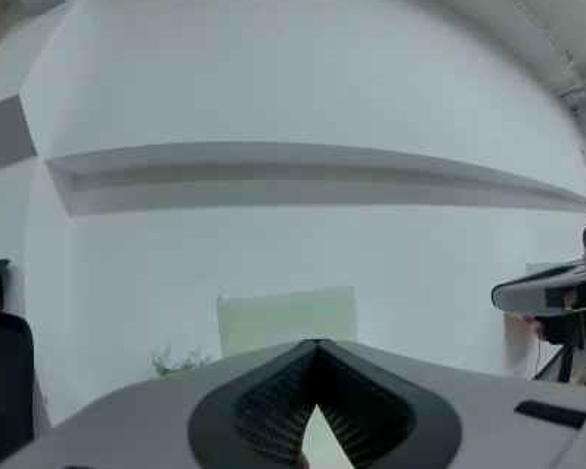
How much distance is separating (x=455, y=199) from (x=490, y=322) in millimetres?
684

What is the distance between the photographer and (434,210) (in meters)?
0.893

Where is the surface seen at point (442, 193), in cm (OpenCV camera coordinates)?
(70.9, -19.3, 91.8)

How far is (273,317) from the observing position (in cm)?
35.1

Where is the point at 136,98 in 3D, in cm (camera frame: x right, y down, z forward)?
(-50.6, -42.6, 56.8)

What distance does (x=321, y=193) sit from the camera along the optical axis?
0.806 m

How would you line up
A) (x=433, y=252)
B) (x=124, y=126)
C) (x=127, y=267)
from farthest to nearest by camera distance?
(x=433, y=252) → (x=127, y=267) → (x=124, y=126)

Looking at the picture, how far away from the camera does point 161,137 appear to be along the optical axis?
56.9 cm

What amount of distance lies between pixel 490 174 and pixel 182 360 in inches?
60.53

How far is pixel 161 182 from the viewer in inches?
28.06

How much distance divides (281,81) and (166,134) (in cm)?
40.4

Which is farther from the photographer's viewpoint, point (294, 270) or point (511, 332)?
point (511, 332)

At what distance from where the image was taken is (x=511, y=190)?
105.6cm

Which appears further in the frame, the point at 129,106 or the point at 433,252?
the point at 433,252

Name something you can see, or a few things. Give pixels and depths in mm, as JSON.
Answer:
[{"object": "panel", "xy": [285, 319], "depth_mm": 356}]

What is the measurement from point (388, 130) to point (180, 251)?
0.822 metres

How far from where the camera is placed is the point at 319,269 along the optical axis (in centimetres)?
76.2

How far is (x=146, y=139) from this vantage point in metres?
0.562
